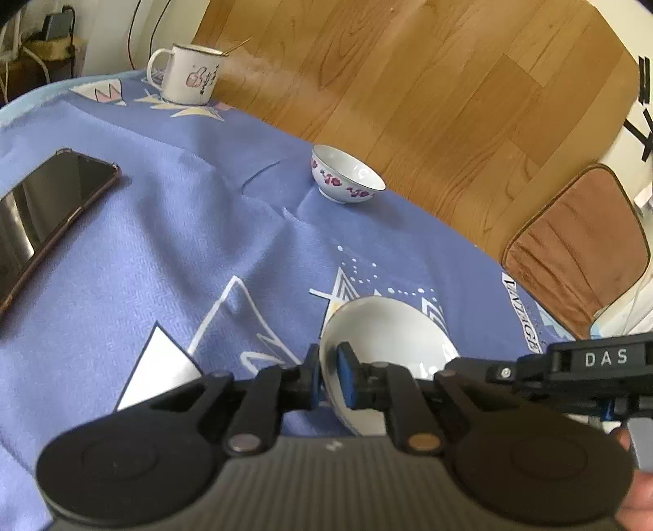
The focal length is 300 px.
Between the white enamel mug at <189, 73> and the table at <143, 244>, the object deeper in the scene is the white enamel mug.
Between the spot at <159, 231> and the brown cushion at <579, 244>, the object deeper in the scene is the brown cushion at <579, 244>.
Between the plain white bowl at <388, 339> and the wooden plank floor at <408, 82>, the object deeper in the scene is the wooden plank floor.
